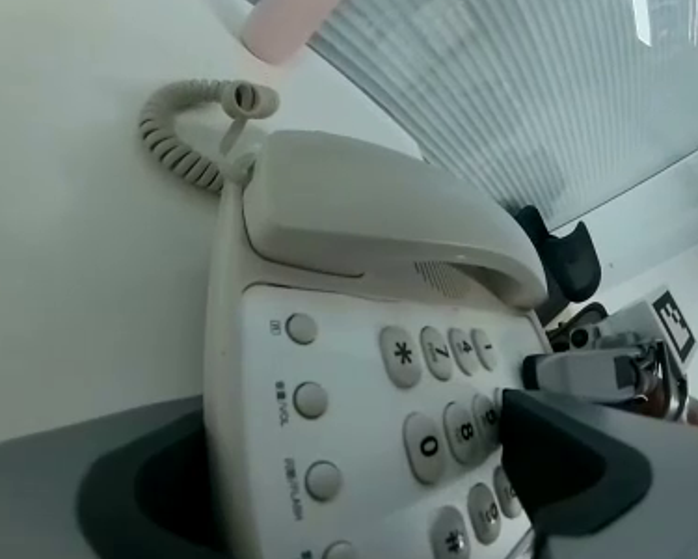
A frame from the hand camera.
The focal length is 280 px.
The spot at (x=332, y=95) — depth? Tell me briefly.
The depth of the spot at (x=332, y=95) is 28.0 centimeters.
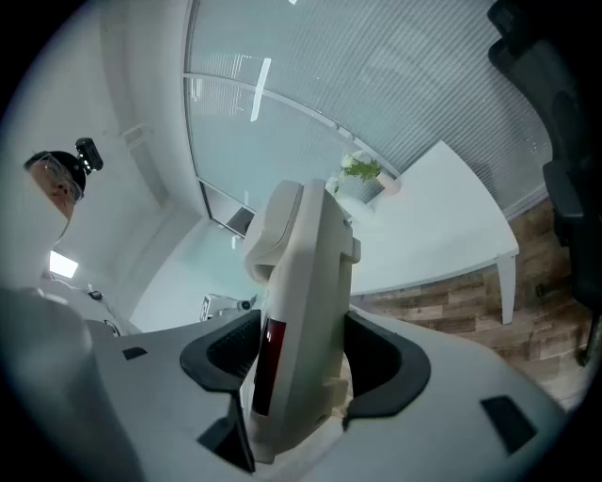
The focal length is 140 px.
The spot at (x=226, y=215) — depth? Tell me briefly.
The depth of the spot at (x=226, y=215) is 210.1 centimeters.
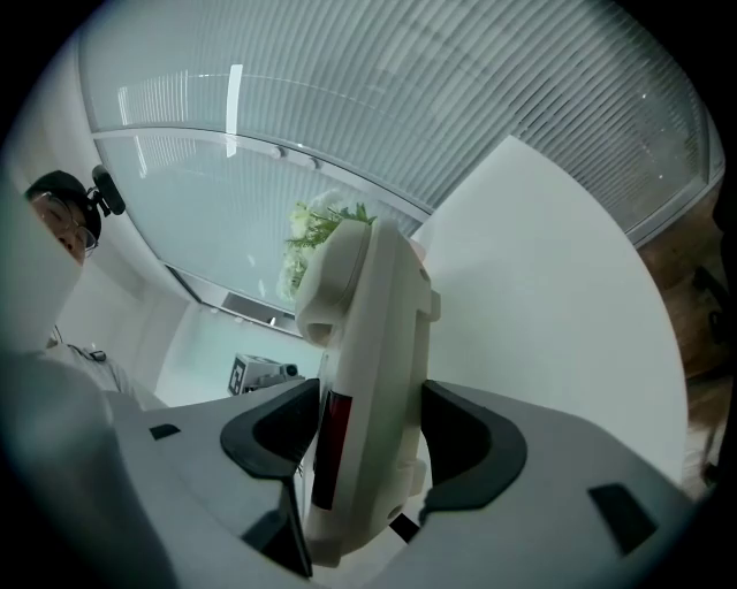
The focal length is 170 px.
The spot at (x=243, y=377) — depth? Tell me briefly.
The depth of the spot at (x=243, y=377) is 19.0 centimeters.
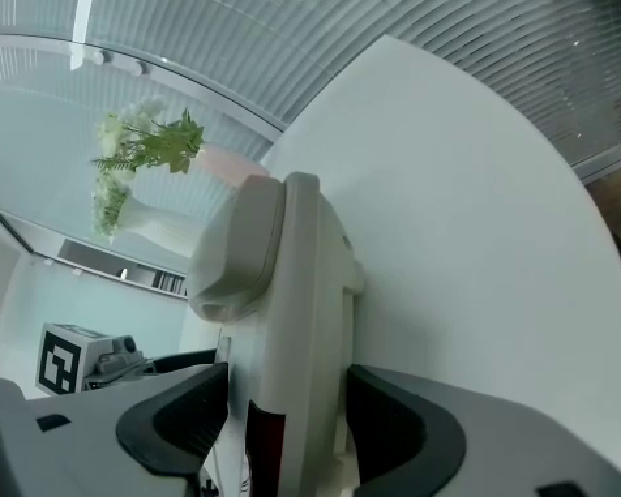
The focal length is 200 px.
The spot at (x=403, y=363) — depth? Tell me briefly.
The depth of the spot at (x=403, y=363) is 8.9 centimeters.
